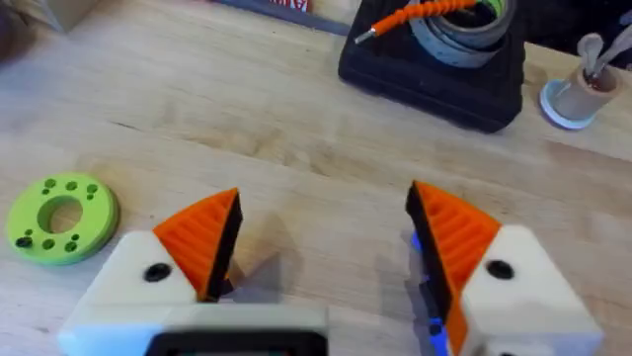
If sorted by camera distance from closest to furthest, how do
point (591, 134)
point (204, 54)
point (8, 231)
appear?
point (8, 231), point (204, 54), point (591, 134)

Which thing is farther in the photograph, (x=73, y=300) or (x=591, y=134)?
(x=591, y=134)

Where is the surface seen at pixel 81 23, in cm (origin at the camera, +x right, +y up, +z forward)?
(-30.1, 18.8, 45.4)

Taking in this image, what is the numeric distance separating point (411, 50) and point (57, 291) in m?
0.449

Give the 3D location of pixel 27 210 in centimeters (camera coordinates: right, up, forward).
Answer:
(-27.4, -3.5, 33.7)

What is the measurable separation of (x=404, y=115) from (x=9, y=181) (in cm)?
44.6

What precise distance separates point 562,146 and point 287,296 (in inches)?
16.54

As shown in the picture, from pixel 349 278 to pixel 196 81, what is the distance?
296 mm

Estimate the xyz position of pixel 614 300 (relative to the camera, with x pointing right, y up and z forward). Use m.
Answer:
(0.340, -0.147, 0.417)

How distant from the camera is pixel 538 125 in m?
0.504

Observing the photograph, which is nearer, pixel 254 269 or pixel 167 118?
pixel 254 269

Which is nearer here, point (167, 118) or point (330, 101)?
point (167, 118)

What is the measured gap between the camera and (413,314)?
1.225 feet

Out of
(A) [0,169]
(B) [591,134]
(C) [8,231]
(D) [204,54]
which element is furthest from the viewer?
(B) [591,134]

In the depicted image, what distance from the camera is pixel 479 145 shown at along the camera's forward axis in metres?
0.474

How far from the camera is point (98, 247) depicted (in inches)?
13.54

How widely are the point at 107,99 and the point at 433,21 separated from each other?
1.284ft

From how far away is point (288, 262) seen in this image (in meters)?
0.375

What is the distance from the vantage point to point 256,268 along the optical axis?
0.367 m

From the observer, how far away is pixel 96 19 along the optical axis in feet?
1.511

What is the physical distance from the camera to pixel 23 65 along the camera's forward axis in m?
0.418

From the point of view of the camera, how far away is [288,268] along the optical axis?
373 mm

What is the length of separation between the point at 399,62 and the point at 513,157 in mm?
199
